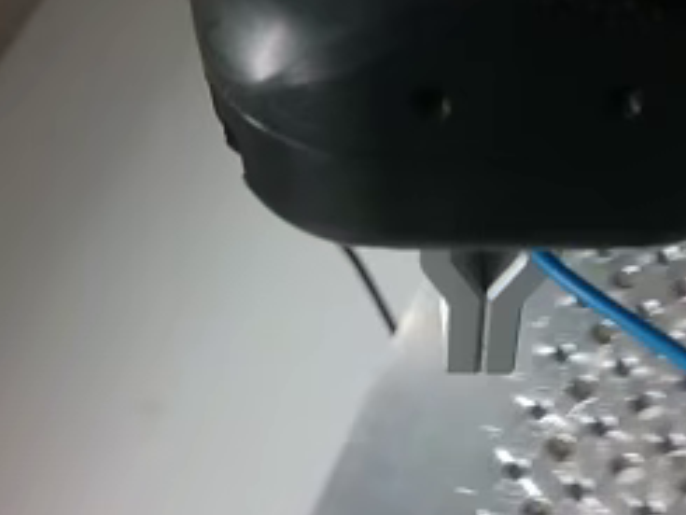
What is the depth value of the point at x=163, y=309 (feet)? Number only.
4.9
What's the distance to the point at x=595, y=457 from the camera position (feet)? Number only.
0.8
In three-dimensional space, how far apart are the point at x=166, y=362 and the point at x=141, y=68 (feet)? Number only.
2.8
Pick the nearer of the point at x=166, y=362 and the point at x=141, y=68.
point at x=166, y=362
Is the point at x=371, y=457 more in the foreground than the point at x=175, y=247? Return a boolean.
true
